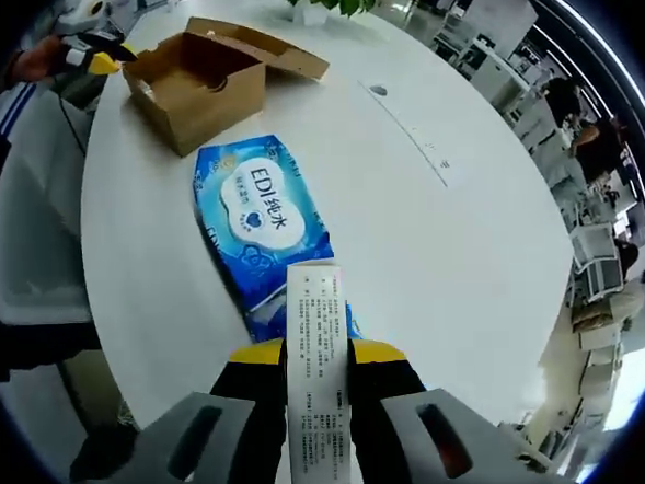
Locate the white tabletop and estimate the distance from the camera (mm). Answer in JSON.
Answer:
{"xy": [448, 231], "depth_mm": 315}

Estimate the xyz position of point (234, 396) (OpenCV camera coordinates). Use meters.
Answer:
(-0.029, 0.053, 0.061)

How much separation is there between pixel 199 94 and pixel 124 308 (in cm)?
27.0

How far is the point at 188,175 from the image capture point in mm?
260

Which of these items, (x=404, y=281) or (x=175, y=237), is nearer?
(x=175, y=237)

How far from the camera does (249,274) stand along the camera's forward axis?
7.87 inches

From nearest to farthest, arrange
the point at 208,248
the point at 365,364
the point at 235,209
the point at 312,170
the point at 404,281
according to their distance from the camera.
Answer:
the point at 365,364 → the point at 235,209 → the point at 208,248 → the point at 404,281 → the point at 312,170

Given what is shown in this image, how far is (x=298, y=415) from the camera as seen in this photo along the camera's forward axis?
80 millimetres

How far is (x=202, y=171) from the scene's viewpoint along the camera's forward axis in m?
0.221

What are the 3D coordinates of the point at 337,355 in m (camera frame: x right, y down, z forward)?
(0.007, 0.050, 0.094)

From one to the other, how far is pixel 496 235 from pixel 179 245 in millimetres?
503

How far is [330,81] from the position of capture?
38.2 centimetres

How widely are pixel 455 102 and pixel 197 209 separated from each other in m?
0.670

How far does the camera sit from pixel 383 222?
0.295 m

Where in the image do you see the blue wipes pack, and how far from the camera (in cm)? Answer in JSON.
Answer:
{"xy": [261, 227], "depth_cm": 21.8}

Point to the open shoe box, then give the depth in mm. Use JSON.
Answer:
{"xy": [196, 84], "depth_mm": 315}

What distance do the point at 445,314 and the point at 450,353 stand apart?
0.187ft

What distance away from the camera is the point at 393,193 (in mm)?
314

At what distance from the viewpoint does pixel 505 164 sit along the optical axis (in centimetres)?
43.8
